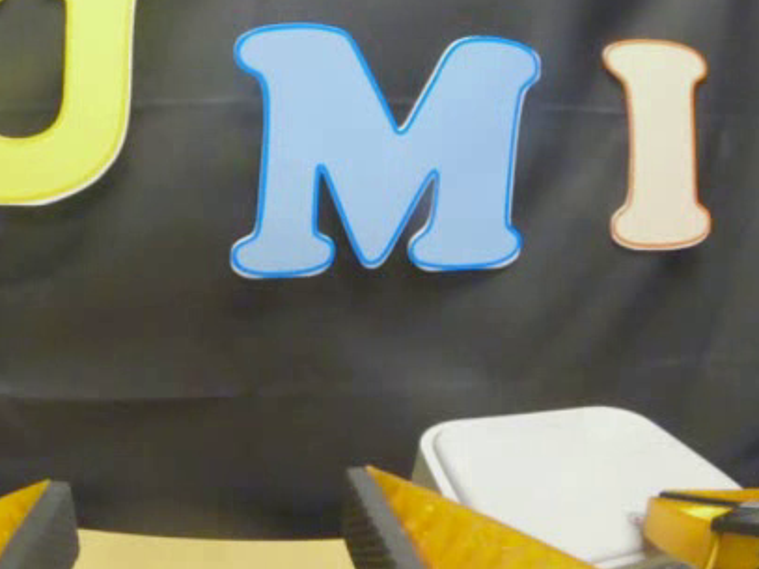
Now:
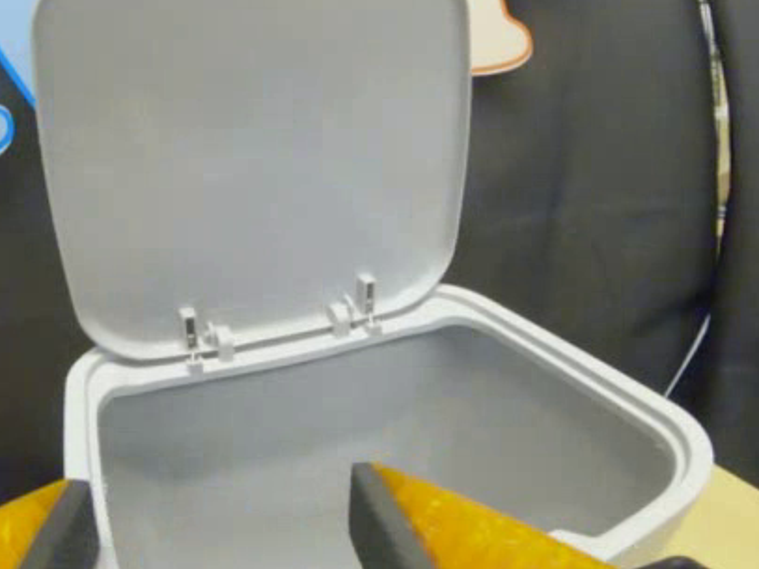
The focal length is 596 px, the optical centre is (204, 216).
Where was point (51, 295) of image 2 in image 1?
[324, 381]
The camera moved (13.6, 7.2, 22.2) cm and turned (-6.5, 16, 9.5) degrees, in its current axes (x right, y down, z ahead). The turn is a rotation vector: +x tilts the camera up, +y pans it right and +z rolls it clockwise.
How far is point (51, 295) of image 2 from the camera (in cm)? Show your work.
In image 1: (324, 381)
Lens distortion: too large to triangulate
Estimated depth ≈ 53.7 cm
